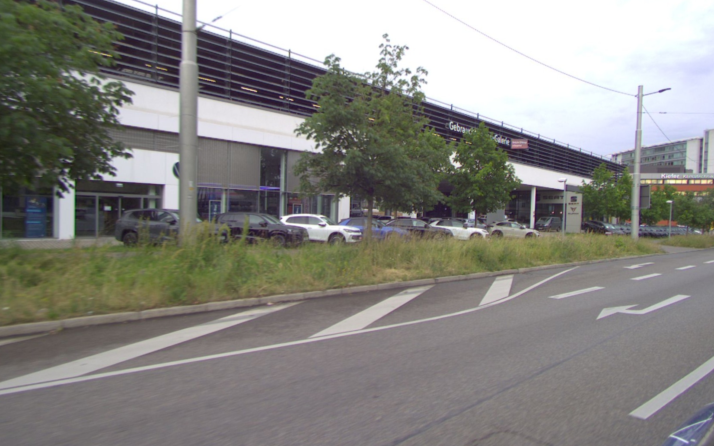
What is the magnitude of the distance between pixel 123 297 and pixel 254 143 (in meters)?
23.0

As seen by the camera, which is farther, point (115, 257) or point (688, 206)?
point (688, 206)

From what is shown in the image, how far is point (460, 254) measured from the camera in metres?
14.5

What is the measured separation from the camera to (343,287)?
32.0 ft

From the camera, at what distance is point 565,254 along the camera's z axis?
63.4 feet

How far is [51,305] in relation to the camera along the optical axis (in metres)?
6.24

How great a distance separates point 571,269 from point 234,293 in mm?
13435

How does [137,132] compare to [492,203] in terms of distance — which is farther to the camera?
[492,203]

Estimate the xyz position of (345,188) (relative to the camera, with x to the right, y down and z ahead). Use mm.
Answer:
(-368, -1078, 13671)

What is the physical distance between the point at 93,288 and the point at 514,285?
9860 mm

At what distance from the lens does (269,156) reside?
3855 centimetres

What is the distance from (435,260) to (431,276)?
6.06ft

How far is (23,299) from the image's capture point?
6254 mm

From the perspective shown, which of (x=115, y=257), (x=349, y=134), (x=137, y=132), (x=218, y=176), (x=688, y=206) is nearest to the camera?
(x=115, y=257)

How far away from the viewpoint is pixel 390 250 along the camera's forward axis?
13.8m

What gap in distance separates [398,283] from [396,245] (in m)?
3.47

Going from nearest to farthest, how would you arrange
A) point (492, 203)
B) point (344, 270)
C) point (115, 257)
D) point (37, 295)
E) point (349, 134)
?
point (37, 295) → point (115, 257) → point (344, 270) → point (349, 134) → point (492, 203)

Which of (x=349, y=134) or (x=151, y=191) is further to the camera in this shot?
(x=151, y=191)

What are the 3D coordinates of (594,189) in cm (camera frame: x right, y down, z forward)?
(3027, -414, 5616)

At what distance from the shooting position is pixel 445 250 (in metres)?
14.3

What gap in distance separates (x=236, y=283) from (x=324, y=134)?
4.82 m

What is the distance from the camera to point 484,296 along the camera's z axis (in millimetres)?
9701

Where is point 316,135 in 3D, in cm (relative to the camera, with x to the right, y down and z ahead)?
(-110, -227, 1155)
